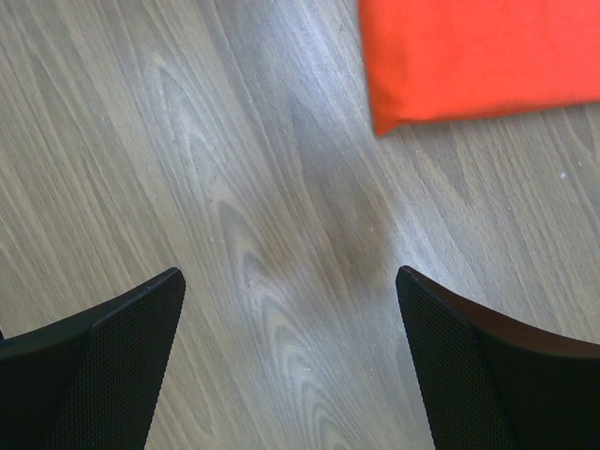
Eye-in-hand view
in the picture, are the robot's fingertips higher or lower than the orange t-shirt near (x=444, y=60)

Lower

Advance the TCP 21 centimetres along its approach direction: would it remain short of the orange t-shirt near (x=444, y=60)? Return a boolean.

False

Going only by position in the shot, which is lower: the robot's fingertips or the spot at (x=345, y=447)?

The spot at (x=345, y=447)

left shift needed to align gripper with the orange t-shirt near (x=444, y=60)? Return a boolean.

False

